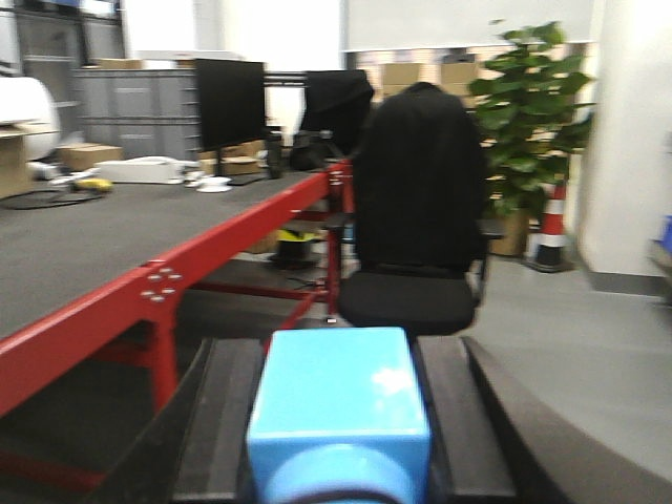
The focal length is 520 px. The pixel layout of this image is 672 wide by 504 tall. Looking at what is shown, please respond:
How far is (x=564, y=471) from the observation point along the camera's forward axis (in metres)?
0.068

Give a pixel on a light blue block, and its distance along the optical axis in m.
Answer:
(339,404), 0.086 m

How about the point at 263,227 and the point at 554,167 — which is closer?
the point at 263,227

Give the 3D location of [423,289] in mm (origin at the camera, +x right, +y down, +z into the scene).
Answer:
(305, 194, 1874)

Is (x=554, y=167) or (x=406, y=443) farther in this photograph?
(x=554, y=167)

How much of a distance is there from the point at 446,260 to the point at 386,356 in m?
1.985

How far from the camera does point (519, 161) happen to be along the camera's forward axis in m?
3.023

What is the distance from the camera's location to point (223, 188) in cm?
183.8

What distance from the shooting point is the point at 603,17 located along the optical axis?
303.1 cm

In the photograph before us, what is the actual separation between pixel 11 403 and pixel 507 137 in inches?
114.38

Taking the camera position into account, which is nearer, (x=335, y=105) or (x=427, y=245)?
(x=427, y=245)

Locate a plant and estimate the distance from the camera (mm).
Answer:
(529, 114), 3063 mm

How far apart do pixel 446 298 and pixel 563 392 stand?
611 millimetres

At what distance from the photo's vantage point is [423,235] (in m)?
2.039

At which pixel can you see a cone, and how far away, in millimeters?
(551, 227), 3093 millimeters

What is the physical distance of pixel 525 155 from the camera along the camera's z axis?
3088mm

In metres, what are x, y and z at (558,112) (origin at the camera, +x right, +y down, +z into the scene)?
(1.248, -0.703, 2.981)

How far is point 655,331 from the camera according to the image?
2.373 meters

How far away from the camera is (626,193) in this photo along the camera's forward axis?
2.633 m

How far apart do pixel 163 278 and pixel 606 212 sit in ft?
7.735
